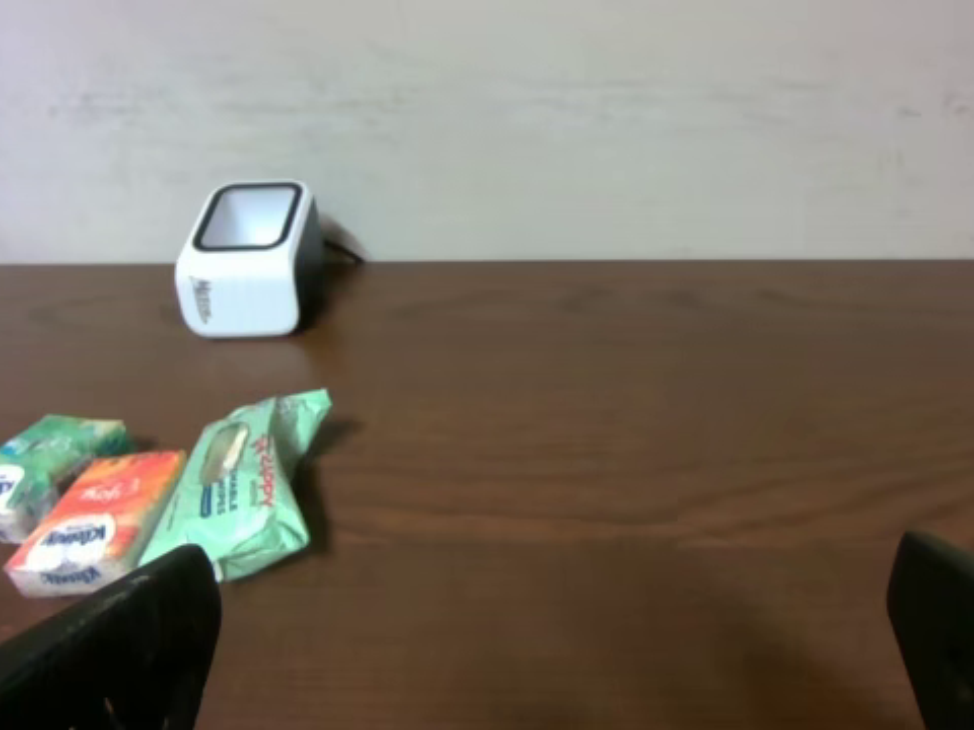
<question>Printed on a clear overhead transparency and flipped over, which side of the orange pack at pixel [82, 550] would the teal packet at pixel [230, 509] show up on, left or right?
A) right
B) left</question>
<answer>B</answer>
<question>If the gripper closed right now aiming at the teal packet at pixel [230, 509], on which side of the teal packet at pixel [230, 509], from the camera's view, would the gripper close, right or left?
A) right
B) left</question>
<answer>A</answer>
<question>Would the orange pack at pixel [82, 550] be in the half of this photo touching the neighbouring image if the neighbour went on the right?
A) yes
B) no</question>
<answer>B</answer>
